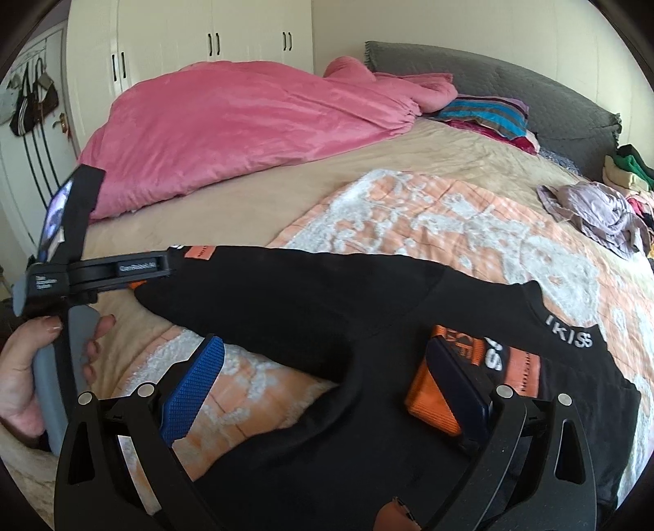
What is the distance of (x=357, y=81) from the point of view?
896 millimetres

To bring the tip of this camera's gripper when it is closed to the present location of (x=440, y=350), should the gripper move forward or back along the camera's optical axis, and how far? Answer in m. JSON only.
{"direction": "back", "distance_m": 0.035}

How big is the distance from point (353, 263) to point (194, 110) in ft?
1.49

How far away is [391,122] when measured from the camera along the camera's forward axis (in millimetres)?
777

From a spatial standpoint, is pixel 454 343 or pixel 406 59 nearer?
pixel 454 343

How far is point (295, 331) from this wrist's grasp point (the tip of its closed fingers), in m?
0.08

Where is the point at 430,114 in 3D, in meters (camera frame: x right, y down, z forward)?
(0.672, -0.983, 1.283)

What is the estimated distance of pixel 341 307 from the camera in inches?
8.77

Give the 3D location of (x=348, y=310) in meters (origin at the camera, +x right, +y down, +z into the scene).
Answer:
(0.021, 0.037, 0.220)

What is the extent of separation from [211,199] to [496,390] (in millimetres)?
506

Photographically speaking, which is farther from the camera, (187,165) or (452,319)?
(187,165)

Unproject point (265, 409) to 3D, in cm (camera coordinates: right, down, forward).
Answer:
(-4.6, 10.8, 16.6)

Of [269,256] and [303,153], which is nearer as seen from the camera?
[269,256]

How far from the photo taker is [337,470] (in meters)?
0.12

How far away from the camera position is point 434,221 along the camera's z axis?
0.36 m

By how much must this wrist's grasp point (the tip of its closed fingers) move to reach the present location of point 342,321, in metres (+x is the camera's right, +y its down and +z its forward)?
(0.013, 0.008, 0.079)

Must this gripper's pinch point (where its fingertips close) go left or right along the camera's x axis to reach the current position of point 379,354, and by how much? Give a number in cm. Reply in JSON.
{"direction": "right", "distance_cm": 4.1}

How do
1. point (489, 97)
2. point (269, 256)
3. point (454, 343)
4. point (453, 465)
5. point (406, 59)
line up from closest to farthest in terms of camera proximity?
point (453, 465) → point (454, 343) → point (269, 256) → point (489, 97) → point (406, 59)

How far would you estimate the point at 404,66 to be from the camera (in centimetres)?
140.3

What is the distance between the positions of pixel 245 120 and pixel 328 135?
0.755ft

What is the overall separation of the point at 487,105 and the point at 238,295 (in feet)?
5.47

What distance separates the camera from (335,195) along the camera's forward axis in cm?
40.9

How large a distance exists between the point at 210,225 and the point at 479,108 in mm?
1589

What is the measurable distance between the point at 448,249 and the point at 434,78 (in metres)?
1.75

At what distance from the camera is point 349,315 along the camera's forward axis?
21.4 centimetres

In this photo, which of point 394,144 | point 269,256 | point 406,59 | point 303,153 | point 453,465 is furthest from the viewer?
point 406,59

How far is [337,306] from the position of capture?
224mm
